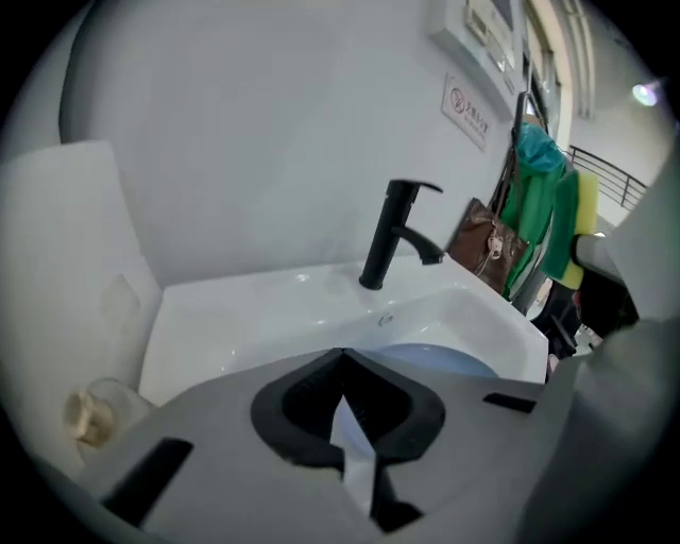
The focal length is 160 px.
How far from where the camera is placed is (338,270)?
12.14 inches

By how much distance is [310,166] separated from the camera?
0.742 ft

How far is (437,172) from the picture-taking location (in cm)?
32.2

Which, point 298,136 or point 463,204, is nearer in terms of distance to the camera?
point 298,136

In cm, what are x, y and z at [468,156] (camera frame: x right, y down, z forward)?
(36.5, -32.6, 32.4)

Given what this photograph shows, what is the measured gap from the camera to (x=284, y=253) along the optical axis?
0.293 meters

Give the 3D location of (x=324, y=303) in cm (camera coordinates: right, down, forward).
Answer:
(-2.3, 5.1, 24.9)

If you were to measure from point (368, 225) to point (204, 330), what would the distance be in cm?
34.1

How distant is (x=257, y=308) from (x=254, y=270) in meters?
0.101

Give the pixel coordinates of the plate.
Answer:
[452,364]

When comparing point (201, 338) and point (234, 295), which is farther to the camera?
point (234, 295)

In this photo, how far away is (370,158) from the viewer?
0.831 ft

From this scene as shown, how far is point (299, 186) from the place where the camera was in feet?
0.780

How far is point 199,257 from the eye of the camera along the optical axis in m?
0.222

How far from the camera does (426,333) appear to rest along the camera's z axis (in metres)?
0.352

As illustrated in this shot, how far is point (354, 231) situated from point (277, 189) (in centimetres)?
16.9

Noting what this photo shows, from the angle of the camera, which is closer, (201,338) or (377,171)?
(201,338)

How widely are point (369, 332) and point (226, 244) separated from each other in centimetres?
28.7
